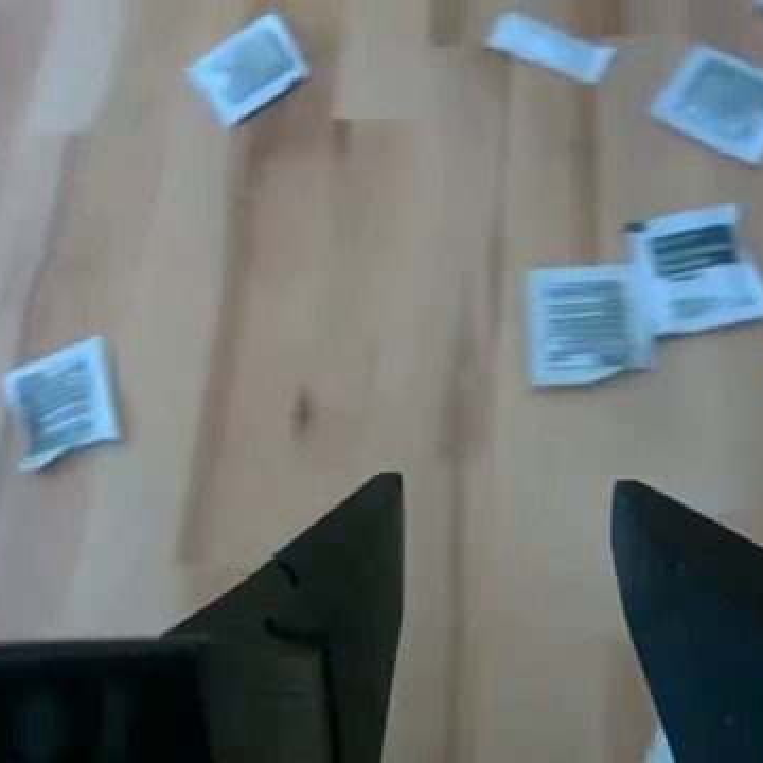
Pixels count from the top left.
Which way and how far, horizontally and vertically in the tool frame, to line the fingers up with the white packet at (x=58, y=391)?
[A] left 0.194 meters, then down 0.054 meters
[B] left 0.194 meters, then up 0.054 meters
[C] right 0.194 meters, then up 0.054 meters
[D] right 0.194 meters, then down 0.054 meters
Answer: A
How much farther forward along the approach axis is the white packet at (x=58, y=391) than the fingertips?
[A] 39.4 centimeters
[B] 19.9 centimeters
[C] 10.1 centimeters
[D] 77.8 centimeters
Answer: B
